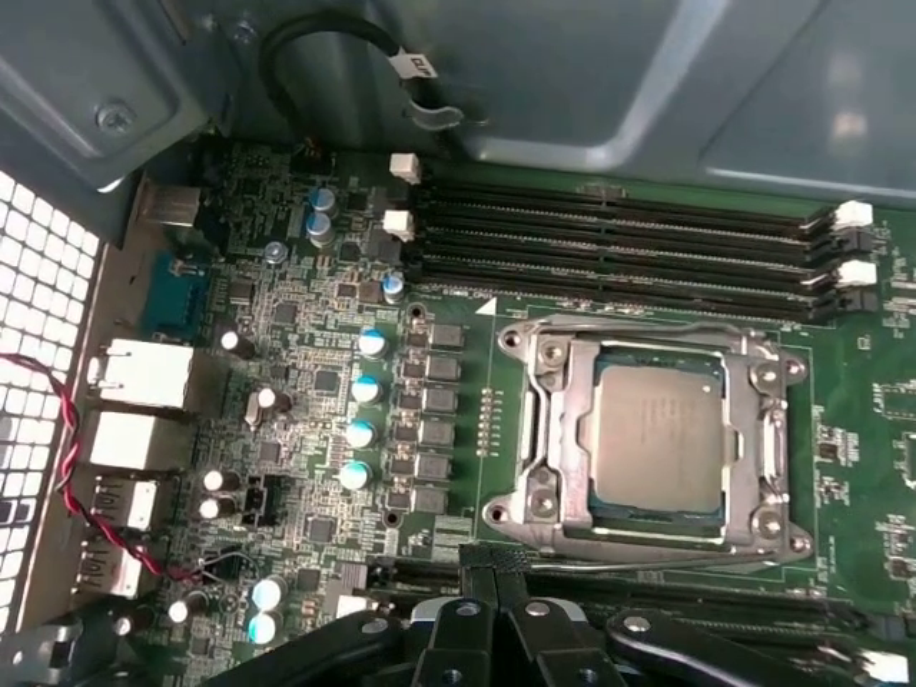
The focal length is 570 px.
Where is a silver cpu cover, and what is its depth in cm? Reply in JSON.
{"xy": [653, 465], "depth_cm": 17.2}
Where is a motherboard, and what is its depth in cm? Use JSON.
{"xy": [364, 444], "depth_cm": 17.0}
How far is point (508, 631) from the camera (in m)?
0.112
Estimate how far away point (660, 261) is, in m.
0.190
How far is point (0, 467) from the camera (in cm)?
12.6
